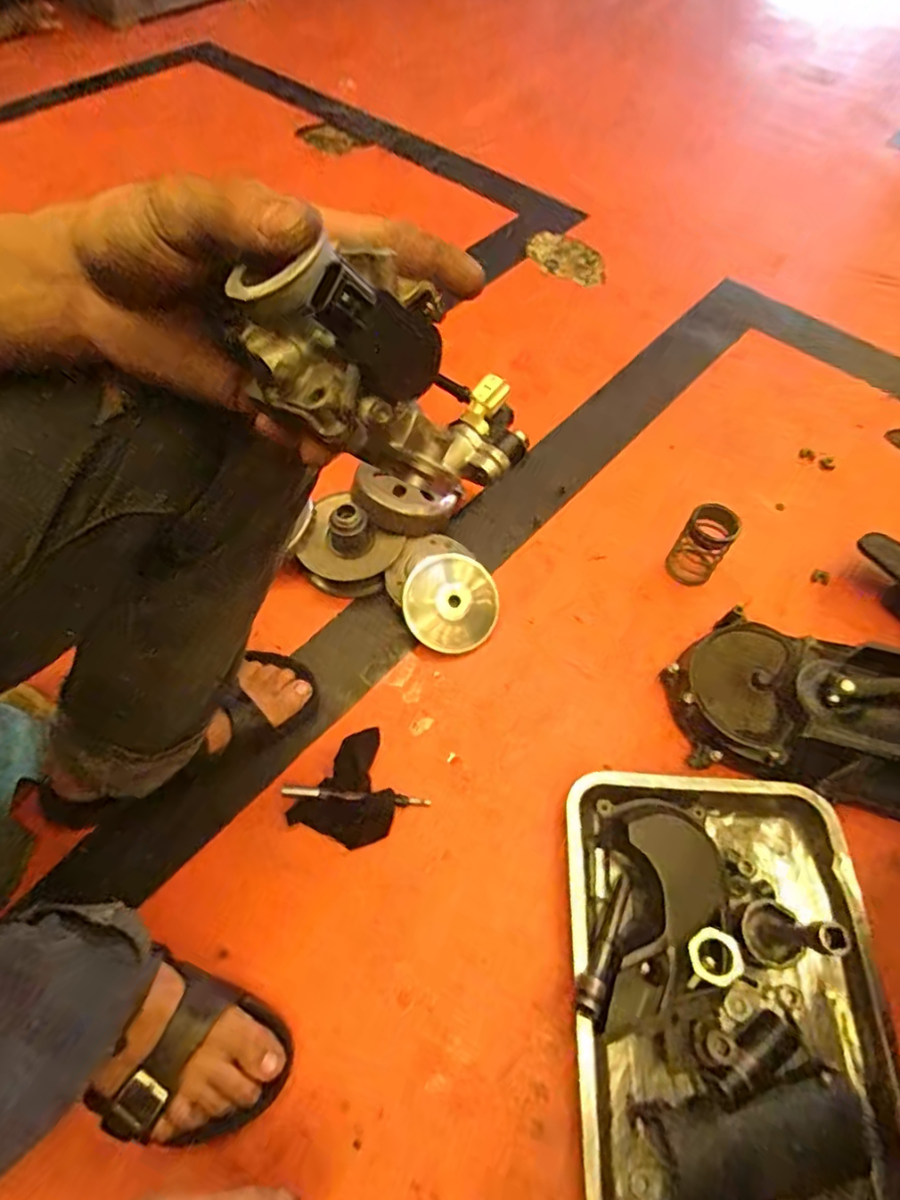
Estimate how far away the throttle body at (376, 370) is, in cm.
22.5
